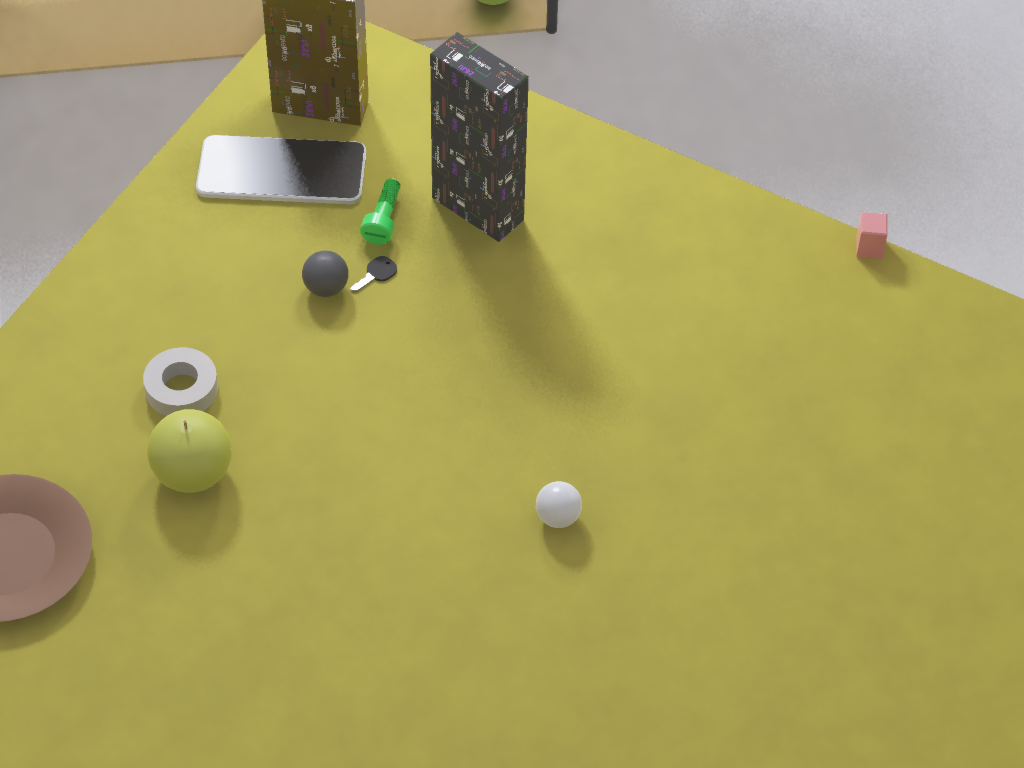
In this image, the depth of the box at (478,135) is roughly 217 cm.
The ball at (558,504) has a depth from the camera of 204 cm.
From where the picture was taken, the block at (871,235) is about 223 cm away.
